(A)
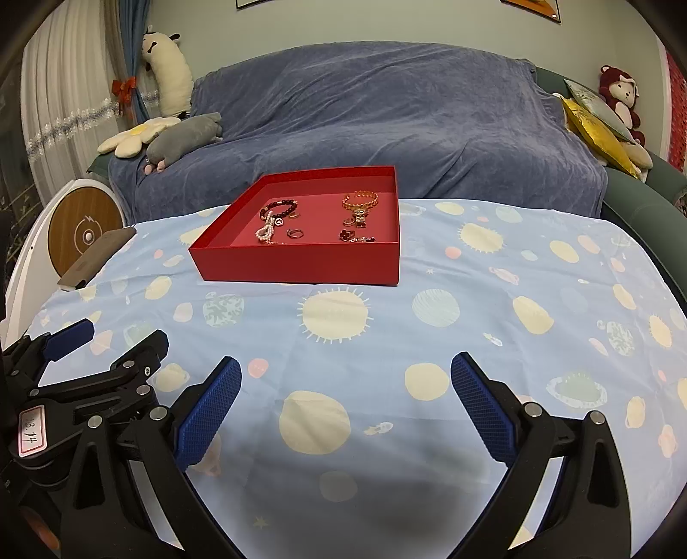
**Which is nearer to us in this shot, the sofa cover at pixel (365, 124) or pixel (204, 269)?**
That's pixel (204, 269).

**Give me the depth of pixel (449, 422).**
About 155 millimetres.

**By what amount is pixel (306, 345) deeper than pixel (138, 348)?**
It's 109 millimetres deeper.

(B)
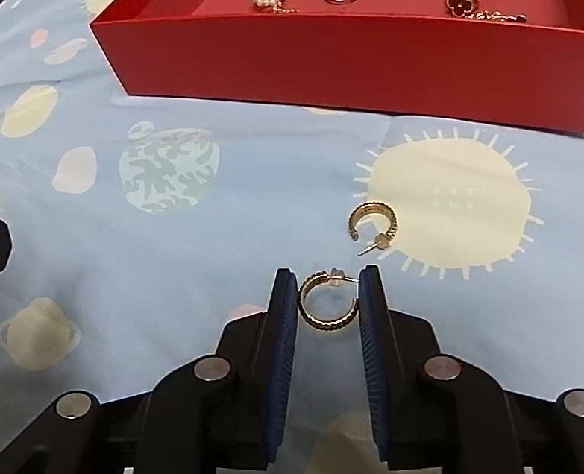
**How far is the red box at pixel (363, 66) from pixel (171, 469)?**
The distance is about 156 millimetres.

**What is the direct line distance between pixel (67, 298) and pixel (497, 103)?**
190 millimetres or so.

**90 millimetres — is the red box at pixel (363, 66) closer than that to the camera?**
No

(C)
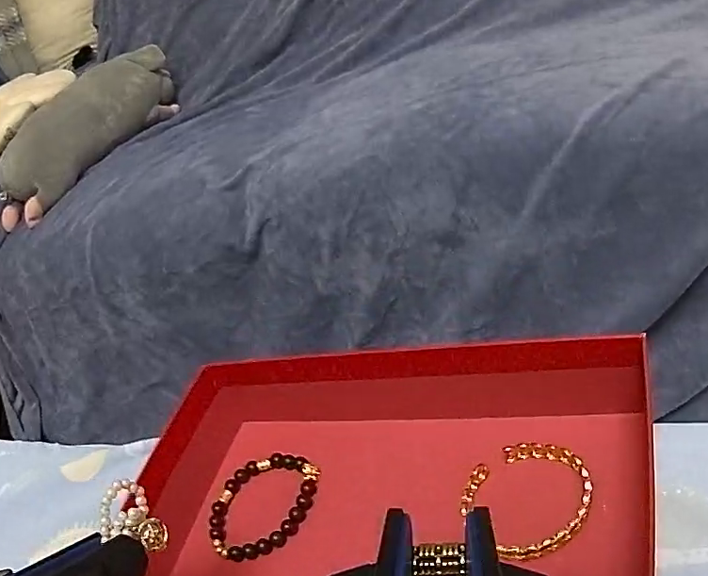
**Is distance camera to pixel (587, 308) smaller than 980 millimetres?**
Yes

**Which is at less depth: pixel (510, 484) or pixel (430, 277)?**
Pixel (510, 484) is nearer.

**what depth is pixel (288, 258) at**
Pixel (288, 258) sits about 752 millimetres away.

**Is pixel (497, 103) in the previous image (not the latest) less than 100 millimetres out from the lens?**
No

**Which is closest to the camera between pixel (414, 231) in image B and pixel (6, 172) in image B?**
Should be pixel (414, 231) in image B.

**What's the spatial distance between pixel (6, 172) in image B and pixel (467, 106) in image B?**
approx 242 millimetres

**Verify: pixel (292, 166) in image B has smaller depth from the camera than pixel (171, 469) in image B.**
No

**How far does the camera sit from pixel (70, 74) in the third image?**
That's 1267 millimetres.

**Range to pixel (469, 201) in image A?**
Its depth is about 396 millimetres.

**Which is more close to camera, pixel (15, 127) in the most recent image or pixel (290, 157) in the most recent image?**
Pixel (290, 157) in the most recent image sits closer.

